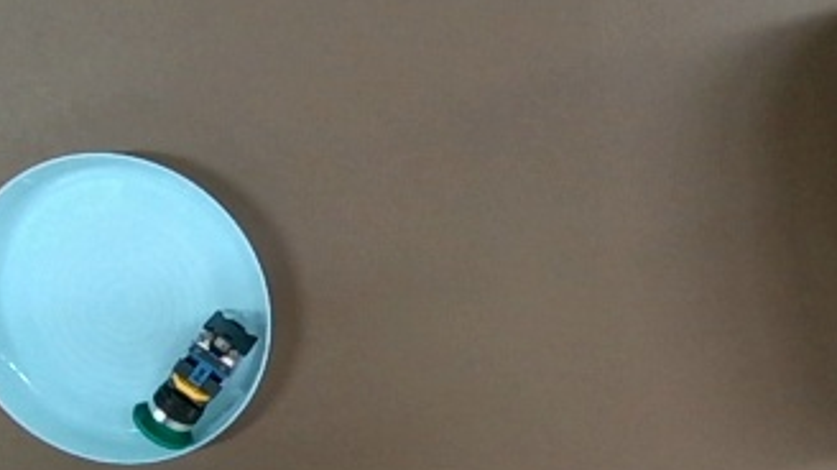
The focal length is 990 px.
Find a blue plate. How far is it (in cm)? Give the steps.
Location: (103, 256)
Opposite edges: (112, 154), (112, 463)
Size in the image = 463 − 154 = 309 px
Real size ≈ 18.4 cm
Distance from the camera = focal length × real size ÷ size in the image = 990 × 18.4 ÷ 309 = 59.0 cm
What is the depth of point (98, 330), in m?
0.591
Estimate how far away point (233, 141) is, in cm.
56.3
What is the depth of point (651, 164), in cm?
55.7
